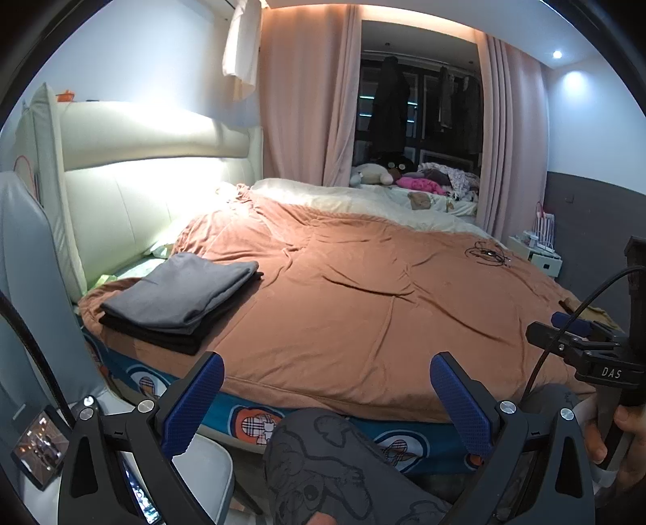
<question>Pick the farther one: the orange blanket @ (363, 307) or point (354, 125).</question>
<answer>point (354, 125)</answer>
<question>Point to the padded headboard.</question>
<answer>(133, 194)</answer>
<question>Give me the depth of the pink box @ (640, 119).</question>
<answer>The camera can't see the pink box from here.</answer>
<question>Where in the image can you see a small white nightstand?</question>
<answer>(533, 255)</answer>
